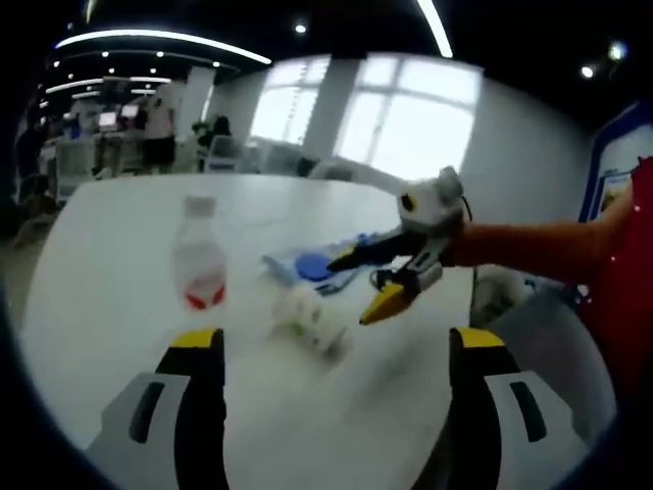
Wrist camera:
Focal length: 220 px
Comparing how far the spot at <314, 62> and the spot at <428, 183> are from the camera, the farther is the spot at <314, 62>.
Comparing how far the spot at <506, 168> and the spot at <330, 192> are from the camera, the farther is the spot at <506, 168>.
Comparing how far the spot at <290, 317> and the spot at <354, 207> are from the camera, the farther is the spot at <354, 207>.
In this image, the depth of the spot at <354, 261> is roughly 31.1 cm.
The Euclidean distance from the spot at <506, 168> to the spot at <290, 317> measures 260.6 cm.
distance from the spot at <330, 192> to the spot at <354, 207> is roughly 25.2 cm
